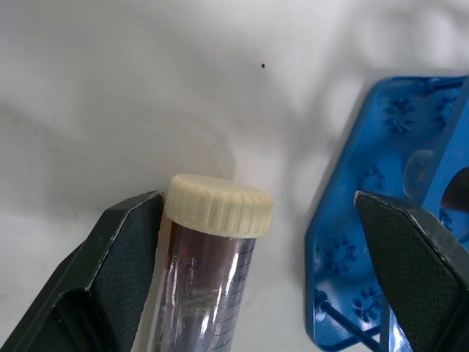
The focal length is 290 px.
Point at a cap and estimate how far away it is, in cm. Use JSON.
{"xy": [220, 204], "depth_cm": 8.5}
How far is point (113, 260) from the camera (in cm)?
6.5
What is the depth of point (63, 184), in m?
0.090
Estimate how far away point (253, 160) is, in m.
0.115
